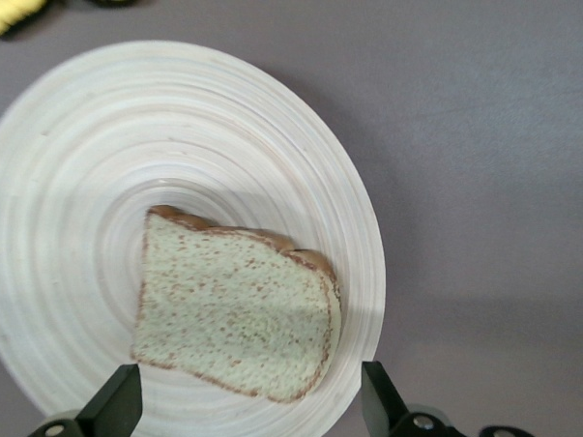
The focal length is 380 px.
Where should a robot be, left or right of the plate at [134, 126], to pull it away from the side edge of the picture it's nearest?
(1) left
(2) right
2
After mirroring the image left-to-right, is the plate at [134, 126] on the left or right side?
(1) left
(2) right
2
